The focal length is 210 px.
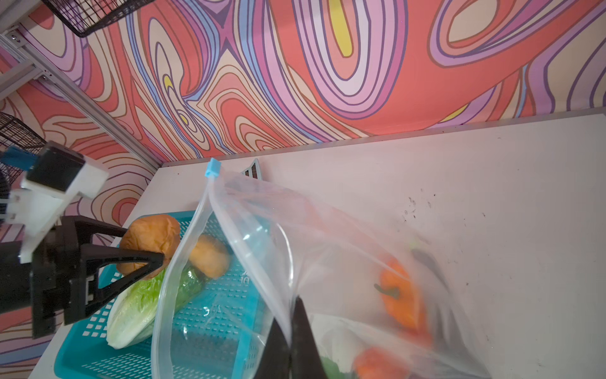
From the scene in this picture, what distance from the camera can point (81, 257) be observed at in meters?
0.191

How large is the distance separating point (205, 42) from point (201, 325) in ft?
1.740

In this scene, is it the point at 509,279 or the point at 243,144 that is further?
the point at 243,144

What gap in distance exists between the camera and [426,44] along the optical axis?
373 millimetres

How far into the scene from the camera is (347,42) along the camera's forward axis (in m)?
0.396

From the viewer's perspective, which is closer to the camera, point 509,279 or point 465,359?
point 465,359

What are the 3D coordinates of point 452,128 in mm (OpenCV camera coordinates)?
(354, -124, 463)

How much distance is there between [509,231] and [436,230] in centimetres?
9.2

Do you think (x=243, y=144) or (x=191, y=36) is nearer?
(x=191, y=36)

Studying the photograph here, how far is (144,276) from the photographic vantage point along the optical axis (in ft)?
0.811

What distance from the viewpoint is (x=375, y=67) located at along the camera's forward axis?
41.9 centimetres

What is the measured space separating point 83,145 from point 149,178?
218mm

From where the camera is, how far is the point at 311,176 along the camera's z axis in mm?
510

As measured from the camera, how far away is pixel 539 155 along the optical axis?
0.358 metres

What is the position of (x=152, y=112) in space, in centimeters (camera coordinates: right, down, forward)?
(-41.7, -21.6, 64.1)

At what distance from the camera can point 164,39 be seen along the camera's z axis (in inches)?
18.42

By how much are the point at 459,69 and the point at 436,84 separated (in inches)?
1.51
